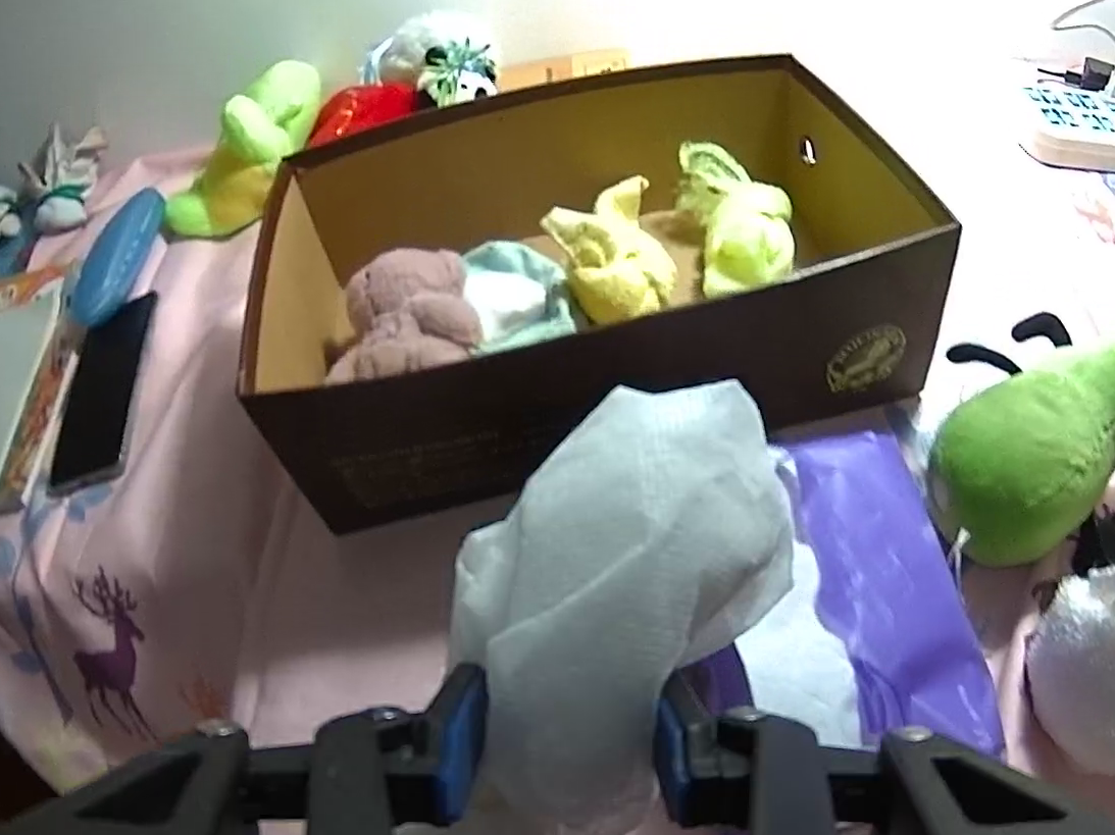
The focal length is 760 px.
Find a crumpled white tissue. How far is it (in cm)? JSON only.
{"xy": [635, 533], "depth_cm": 13.4}
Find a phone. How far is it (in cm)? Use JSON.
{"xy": [100, 390], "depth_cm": 47.7}
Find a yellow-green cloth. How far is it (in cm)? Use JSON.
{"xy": [737, 226], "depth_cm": 40.9}
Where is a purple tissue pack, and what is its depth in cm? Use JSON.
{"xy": [870, 562], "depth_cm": 25.9}
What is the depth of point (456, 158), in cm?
42.9
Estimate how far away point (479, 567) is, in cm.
14.5
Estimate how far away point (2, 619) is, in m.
0.425
